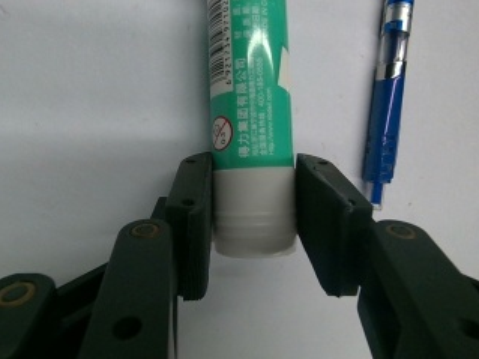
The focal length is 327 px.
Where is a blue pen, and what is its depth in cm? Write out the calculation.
Position in the image: (386, 104)
Edge pixels: (371, 100), (401, 103)
Size in pixels = √((401 − 371)² + (103 − 100)²) = 30 px
Physical size ≈ 1.2 cm
Distance from the camera = focal length × physical size ÷ size in pixels = 327 × 1.2 ÷ 30 = 13.1 cm
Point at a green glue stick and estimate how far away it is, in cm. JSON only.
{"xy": [252, 111], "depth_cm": 8.8}
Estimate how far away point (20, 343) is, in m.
0.048
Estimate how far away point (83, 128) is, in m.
0.096
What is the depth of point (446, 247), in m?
0.164
